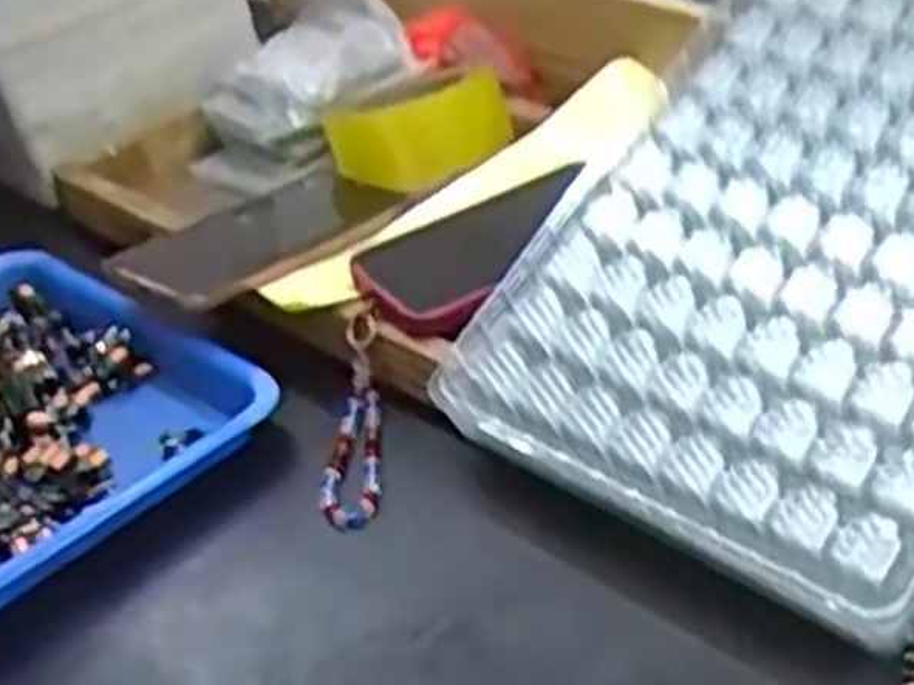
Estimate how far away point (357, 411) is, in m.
0.588
